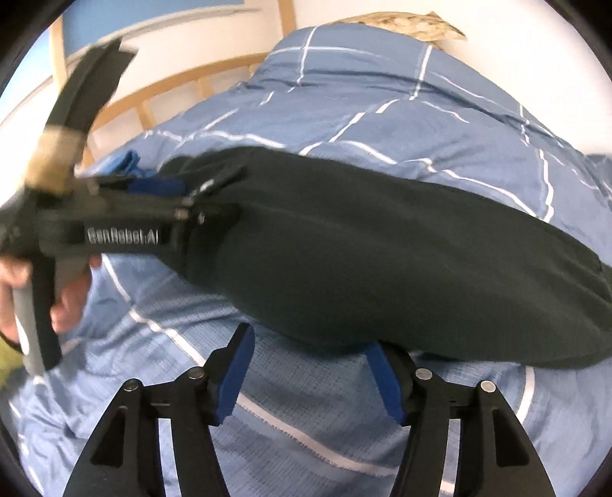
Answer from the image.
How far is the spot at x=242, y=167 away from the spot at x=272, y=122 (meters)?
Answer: Approximately 0.221m.
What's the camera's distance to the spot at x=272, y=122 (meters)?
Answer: Approximately 0.346m.
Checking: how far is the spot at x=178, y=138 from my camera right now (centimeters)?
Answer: Approximately 43.7cm.
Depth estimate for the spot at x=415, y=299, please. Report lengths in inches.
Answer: Approximately 4.2in.
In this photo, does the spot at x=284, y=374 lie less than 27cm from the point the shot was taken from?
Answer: Yep.
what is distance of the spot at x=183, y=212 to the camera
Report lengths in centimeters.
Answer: Approximately 10.0cm.
